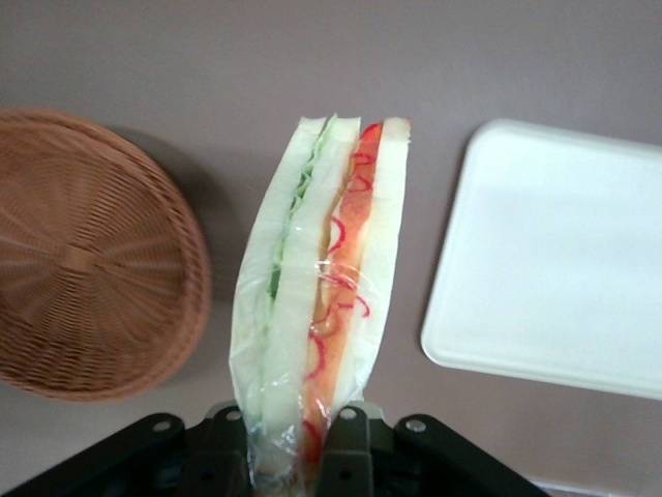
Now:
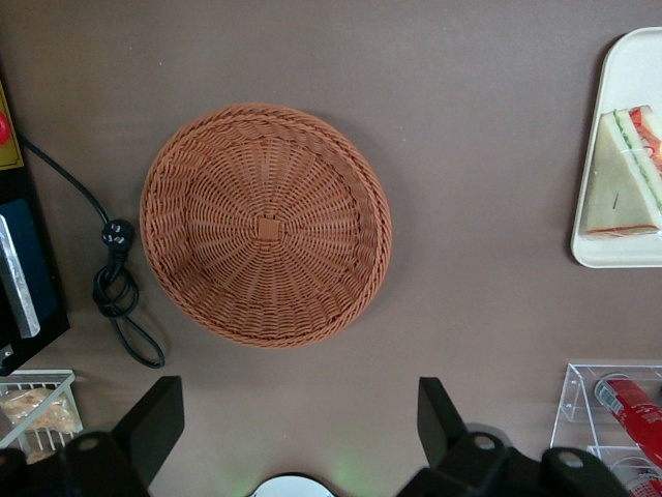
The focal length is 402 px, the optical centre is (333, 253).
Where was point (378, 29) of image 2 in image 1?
[230, 61]
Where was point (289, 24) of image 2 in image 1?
[128, 33]
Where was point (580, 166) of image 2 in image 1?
[437, 250]
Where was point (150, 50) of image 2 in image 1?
out of view
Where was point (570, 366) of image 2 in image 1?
hidden
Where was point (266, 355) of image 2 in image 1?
[71, 403]
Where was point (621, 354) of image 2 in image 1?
hidden
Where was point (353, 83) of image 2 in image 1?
[197, 114]
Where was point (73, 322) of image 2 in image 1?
out of view
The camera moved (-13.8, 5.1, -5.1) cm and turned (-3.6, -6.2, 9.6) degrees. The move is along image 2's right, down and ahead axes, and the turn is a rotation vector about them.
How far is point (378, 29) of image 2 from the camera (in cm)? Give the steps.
Same point in image 1: (230, 61)
Lens distortion: small
With the camera's turn undone = (230, 61) rotated by (3.6, 6.2, -9.6) degrees = (240, 51)
Shift in x = 240 − 378 = -138 px
Pixels from centre = 240 − 333 = -93 px
Depth = (focal length × move right − pixels from centre × move ahead) ÷ shift = (402 × (-13.8) − (-93) × (-5.1)) ÷ (-138) = (-5547.6 − 474.3) ÷ (-138) = -6021.9 ÷ (-138) = 43.6 cm
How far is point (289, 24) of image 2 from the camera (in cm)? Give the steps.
Same point in image 1: (128, 33)
Lens distortion: small
With the camera's turn undone = (128, 33) rotated by (3.6, 6.2, -9.6) degrees = (140, 45)
Shift in x = 140 − 289 = -149 px
Pixels from centre = 140 − 333 = -193 px
Depth = (focal length × move right − pixels from centre × move ahead) ÷ shift = (402 × (-13.8) − (-193) × (-5.1)) ÷ (-149) = (-5547.6 − 984.3) ÷ (-149) = -6531.9 ÷ (-149) = 43.8 cm
